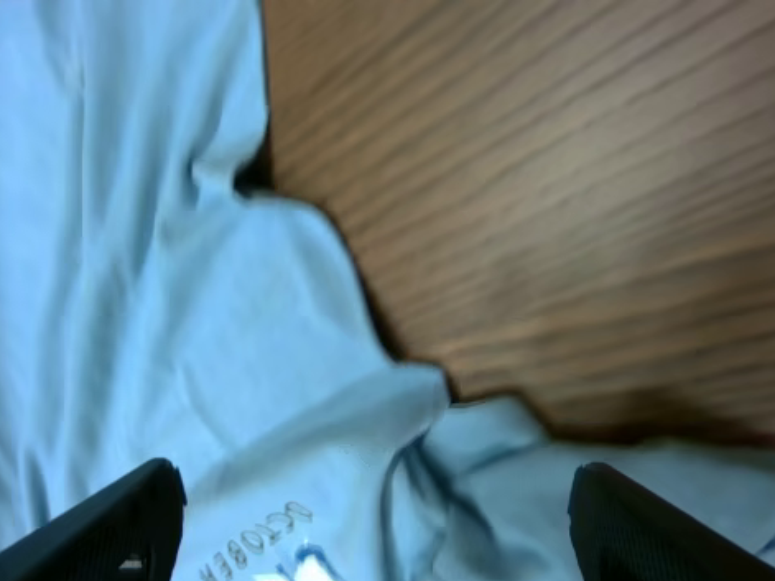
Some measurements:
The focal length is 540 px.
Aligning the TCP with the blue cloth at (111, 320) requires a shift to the left.
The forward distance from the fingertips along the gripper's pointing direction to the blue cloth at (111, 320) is 8 in.
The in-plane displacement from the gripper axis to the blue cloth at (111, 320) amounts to 6 in to the left and 3 in down.
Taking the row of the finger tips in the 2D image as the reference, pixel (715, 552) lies below it.
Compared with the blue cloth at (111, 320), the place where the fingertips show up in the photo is lower.
